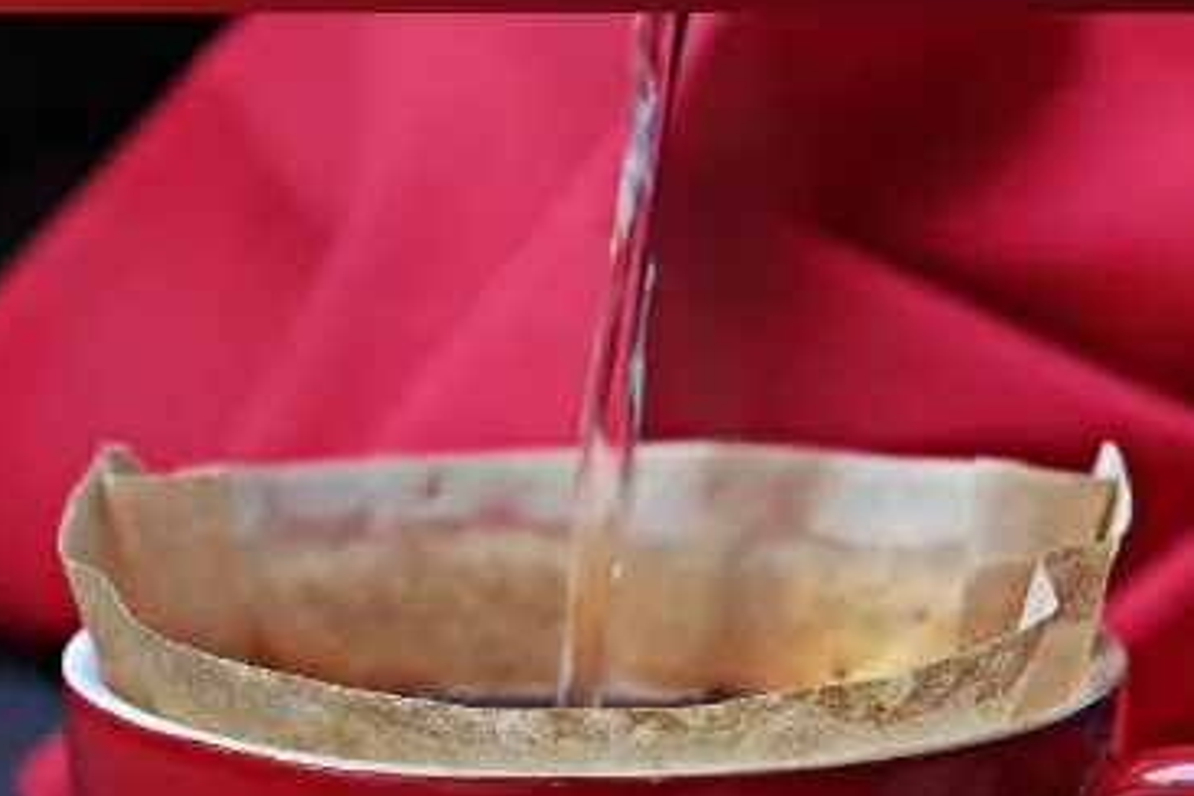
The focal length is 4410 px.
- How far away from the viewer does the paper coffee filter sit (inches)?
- Around 18.0 in
